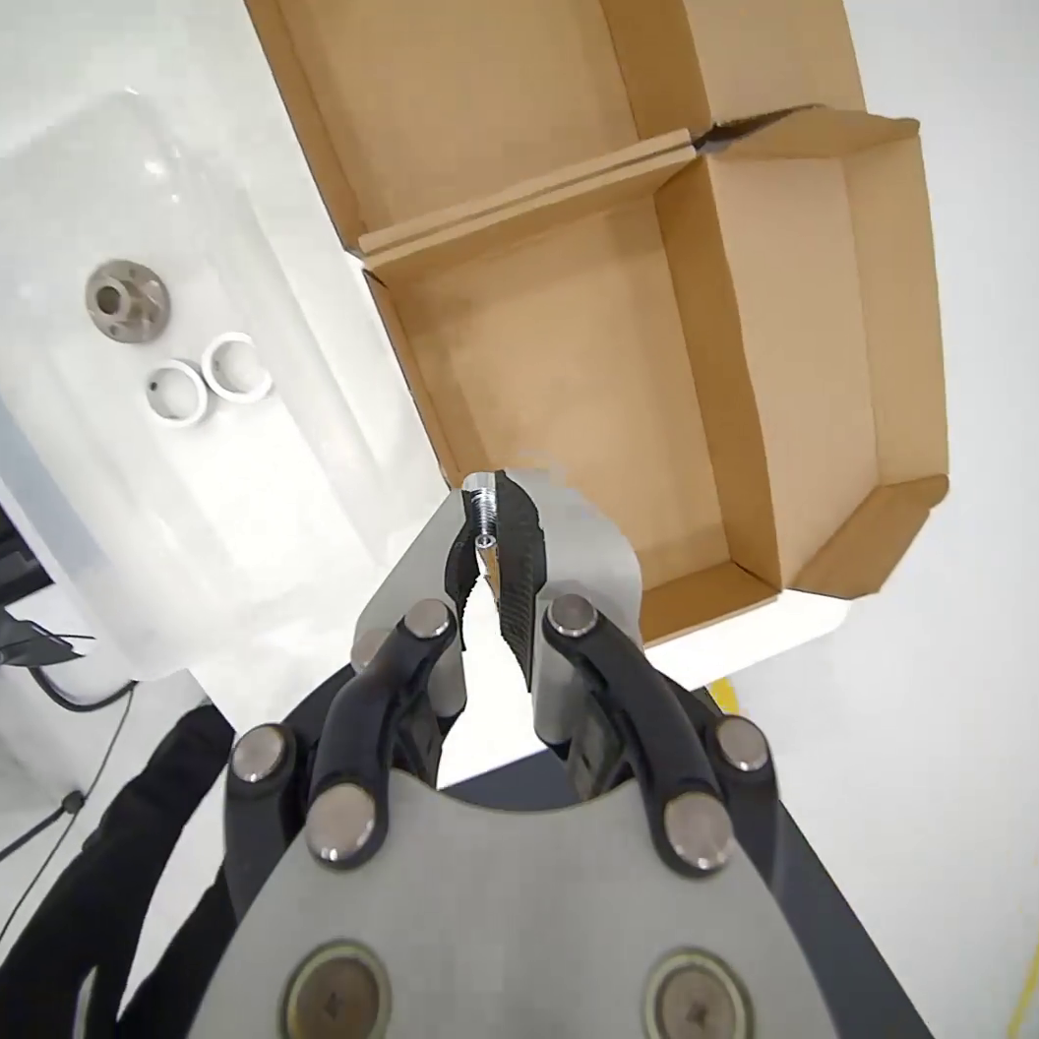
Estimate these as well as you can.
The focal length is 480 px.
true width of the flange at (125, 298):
51 millimeters
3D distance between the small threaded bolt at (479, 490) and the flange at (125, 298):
333 millimeters
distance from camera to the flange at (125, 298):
304 millimeters
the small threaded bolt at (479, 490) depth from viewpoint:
129 millimeters
